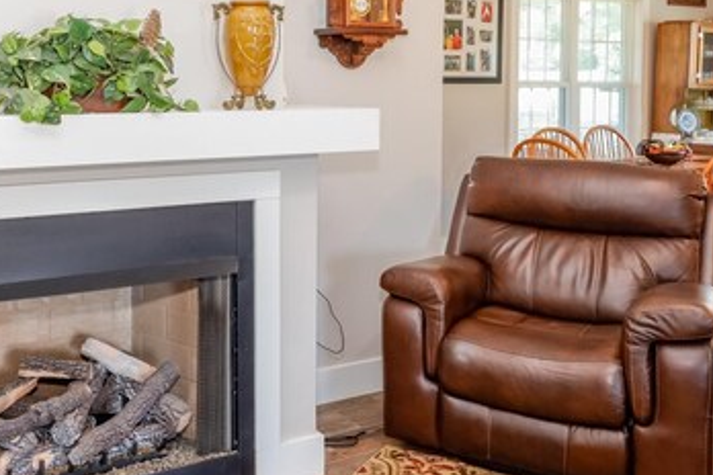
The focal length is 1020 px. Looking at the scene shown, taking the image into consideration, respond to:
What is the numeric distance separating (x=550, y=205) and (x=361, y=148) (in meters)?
0.82

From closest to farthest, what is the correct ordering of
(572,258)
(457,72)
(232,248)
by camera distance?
(232,248) < (572,258) < (457,72)

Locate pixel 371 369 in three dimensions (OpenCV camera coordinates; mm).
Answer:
(58, 529, 4100)

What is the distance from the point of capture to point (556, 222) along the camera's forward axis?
362 centimetres

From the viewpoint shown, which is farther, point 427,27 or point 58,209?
point 427,27

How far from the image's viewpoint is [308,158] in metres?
3.14

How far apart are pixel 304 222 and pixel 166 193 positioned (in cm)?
51

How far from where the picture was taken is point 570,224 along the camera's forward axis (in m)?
3.60

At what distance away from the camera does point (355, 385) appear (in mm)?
4054

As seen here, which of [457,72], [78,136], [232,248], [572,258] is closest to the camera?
[78,136]

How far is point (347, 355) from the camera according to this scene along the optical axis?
159 inches

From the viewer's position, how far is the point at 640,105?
823 cm

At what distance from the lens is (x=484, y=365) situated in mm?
3134

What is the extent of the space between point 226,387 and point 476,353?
771mm

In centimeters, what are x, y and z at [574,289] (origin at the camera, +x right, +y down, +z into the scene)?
(72, 17, 349)

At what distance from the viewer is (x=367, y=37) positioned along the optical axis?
3.71 metres

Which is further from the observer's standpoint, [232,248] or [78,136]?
[232,248]

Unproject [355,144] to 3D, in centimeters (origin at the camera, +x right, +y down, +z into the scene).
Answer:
(0, -28, 310)

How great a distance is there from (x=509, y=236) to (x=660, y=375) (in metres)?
0.89

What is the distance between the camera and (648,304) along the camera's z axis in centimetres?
295

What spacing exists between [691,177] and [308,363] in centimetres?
141

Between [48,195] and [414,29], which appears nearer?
[48,195]

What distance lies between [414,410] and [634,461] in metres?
0.68
